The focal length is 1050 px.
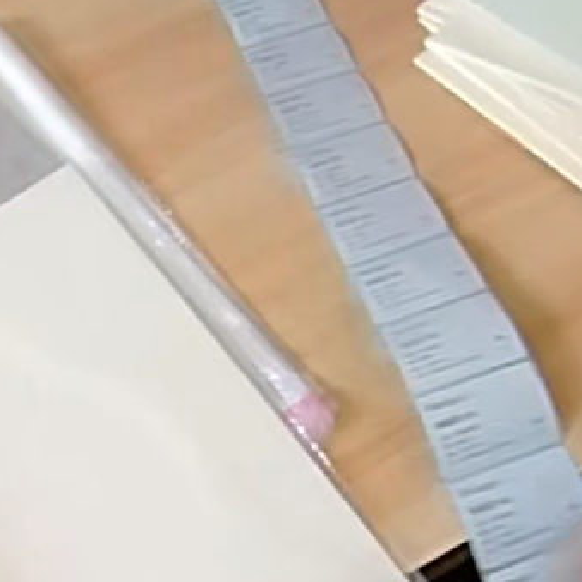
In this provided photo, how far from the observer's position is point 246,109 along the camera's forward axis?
0.590 m

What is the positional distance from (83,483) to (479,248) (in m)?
0.232

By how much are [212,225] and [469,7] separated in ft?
0.573

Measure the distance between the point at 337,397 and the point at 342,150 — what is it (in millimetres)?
142

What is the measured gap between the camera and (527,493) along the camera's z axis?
1.604 feet

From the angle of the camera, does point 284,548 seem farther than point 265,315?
No

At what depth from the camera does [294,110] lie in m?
0.590

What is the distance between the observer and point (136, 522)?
0.485m

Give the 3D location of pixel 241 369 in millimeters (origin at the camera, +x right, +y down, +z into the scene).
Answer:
(-25, 38, 516)

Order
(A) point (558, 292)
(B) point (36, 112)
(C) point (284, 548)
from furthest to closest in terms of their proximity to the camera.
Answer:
(B) point (36, 112) > (A) point (558, 292) > (C) point (284, 548)

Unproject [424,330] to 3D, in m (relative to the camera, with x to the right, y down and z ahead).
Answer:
(0.064, 0.018, 0.514)

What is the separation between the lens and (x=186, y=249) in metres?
0.549

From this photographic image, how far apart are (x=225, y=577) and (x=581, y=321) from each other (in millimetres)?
208

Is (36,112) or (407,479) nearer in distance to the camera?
(407,479)

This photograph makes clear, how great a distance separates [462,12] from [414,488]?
0.237m

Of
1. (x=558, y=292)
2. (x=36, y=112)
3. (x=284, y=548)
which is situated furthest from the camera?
(x=36, y=112)

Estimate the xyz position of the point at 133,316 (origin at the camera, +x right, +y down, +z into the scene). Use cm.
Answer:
(-8.0, 1.3, 53.1)

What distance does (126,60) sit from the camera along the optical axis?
2.000ft

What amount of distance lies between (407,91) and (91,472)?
276 mm

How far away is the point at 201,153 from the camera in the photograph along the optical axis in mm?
578

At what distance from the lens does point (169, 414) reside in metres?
0.509

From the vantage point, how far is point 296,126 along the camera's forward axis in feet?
1.916
